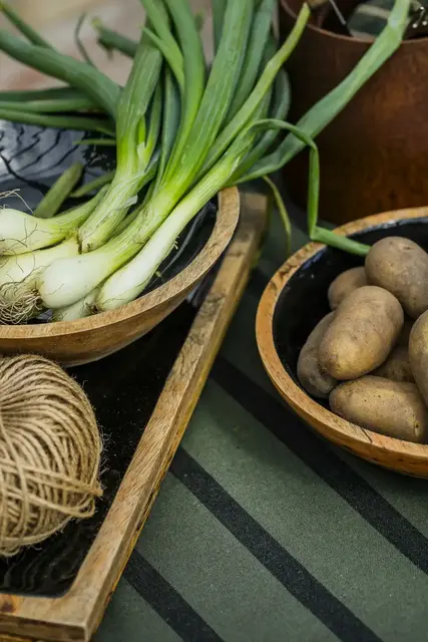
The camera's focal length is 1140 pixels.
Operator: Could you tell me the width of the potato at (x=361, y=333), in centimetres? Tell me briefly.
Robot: The breadth of the potato at (x=361, y=333) is about 5.1 cm.
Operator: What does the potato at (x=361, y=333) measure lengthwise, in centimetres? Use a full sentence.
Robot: The span of the potato at (x=361, y=333) along its longest direction is 8.0 cm.
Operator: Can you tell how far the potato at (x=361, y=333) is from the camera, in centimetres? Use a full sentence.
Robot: The distance between the camera and the potato at (x=361, y=333) comes out to 88.9 cm.
